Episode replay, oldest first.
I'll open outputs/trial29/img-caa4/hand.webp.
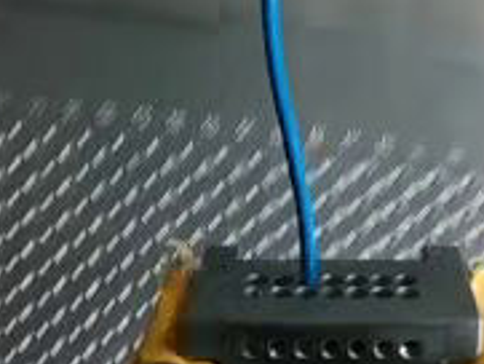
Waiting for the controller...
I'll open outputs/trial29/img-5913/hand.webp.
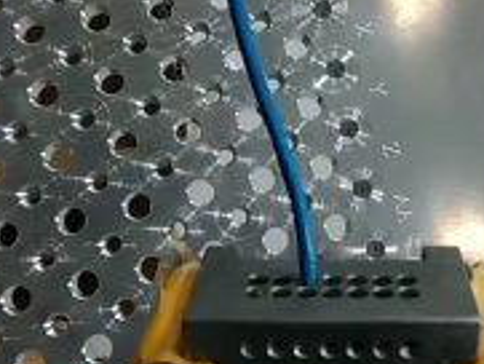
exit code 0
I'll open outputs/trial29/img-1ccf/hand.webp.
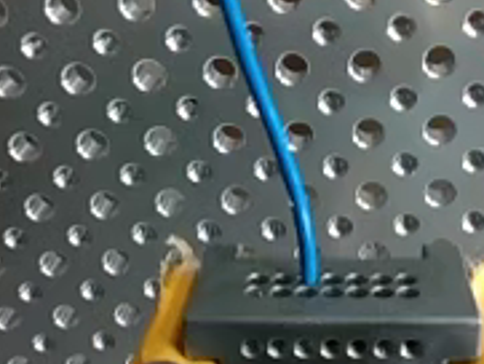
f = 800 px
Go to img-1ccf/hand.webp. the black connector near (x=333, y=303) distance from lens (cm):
11.2
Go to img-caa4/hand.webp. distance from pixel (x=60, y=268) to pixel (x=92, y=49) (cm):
13.4
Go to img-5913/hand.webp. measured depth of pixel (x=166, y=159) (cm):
25.5
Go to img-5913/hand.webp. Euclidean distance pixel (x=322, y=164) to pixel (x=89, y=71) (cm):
7.8
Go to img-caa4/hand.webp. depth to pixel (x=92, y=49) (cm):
46.1
